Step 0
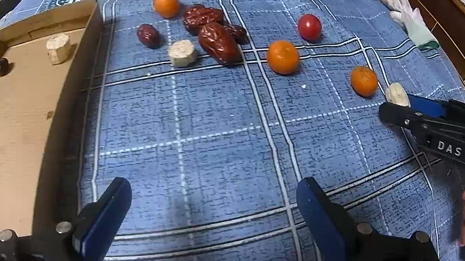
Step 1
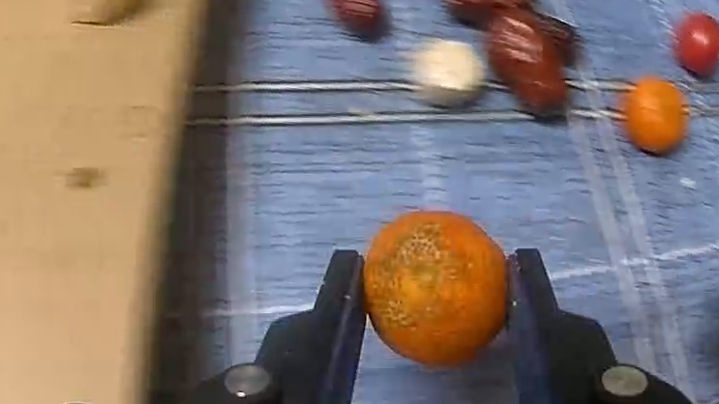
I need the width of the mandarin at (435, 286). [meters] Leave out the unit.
0.027

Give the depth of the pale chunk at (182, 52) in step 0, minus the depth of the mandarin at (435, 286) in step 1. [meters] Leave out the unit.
0.099

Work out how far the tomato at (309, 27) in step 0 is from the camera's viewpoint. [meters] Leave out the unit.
0.222

